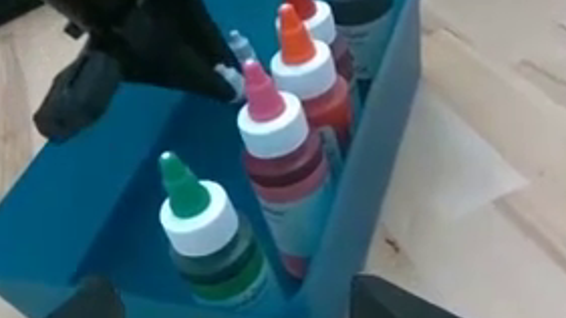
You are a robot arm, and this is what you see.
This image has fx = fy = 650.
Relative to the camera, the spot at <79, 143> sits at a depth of 0.389 m.
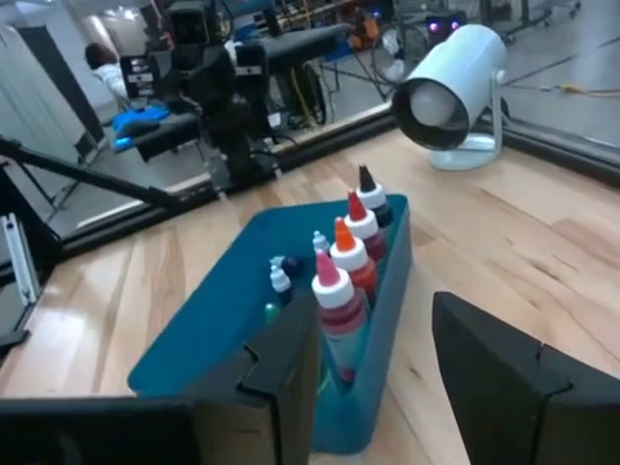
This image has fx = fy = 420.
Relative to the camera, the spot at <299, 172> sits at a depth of 0.768 m.
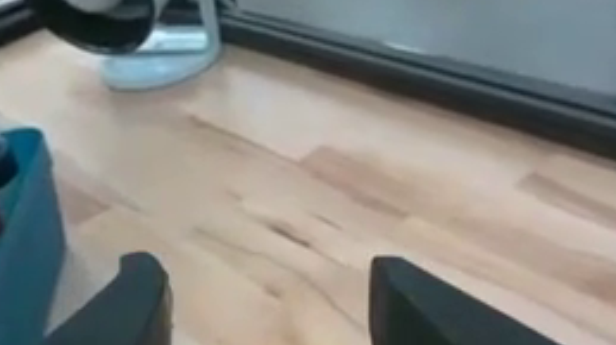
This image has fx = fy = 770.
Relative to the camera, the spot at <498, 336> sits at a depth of 0.082 m.
